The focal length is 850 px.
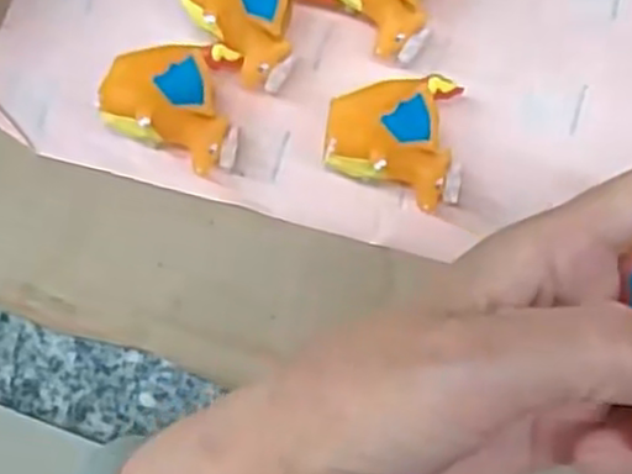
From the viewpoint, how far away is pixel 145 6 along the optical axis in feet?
1.04

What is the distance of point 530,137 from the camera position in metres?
0.28

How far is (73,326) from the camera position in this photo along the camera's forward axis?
30.3 centimetres

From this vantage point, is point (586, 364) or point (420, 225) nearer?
point (586, 364)

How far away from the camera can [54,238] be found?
0.30 metres

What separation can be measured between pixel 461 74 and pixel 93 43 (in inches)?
5.22

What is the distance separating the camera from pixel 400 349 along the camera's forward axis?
17.9cm

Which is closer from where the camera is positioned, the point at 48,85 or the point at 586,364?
the point at 586,364

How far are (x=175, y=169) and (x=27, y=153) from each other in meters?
0.05

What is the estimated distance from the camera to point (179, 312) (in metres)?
0.30

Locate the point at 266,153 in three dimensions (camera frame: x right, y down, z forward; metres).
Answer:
(-0.017, -0.029, 0.297)

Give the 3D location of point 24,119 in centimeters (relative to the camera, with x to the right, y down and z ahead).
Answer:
(-10.1, -4.1, 31.3)

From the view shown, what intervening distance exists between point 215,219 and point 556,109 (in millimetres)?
123

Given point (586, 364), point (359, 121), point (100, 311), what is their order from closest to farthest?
point (586, 364) → point (359, 121) → point (100, 311)

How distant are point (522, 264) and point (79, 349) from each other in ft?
0.57

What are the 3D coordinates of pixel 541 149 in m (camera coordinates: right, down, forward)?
(0.076, -0.030, 0.279)

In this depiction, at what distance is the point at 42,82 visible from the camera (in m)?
0.32

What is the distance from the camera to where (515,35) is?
0.29 m

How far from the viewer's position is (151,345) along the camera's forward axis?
11.74 inches

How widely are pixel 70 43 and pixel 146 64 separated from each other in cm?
5.1

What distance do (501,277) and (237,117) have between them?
13.8cm

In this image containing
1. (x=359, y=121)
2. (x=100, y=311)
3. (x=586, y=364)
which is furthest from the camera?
(x=100, y=311)

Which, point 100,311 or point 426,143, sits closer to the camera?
point 426,143
